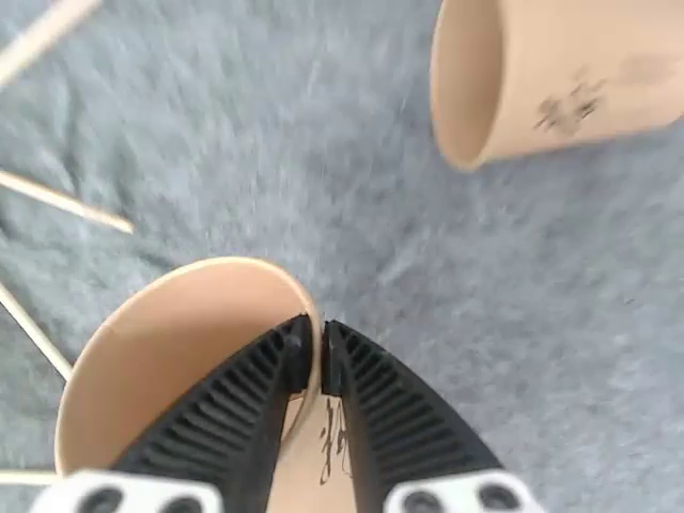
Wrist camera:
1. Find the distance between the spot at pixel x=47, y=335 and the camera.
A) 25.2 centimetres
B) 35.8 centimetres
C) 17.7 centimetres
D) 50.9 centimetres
A)
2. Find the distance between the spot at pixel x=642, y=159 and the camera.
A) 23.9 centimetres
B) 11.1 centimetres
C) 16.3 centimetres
A)
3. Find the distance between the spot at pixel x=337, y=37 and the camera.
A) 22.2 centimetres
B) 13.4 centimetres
A)
